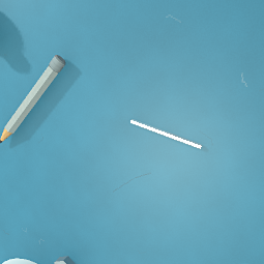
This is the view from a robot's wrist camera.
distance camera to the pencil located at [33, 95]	22.5 cm
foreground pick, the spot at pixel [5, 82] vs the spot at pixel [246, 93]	the spot at pixel [246, 93]
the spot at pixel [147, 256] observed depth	22.0 cm
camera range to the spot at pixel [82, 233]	23.7 cm
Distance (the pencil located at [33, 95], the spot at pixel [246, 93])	15.0 cm
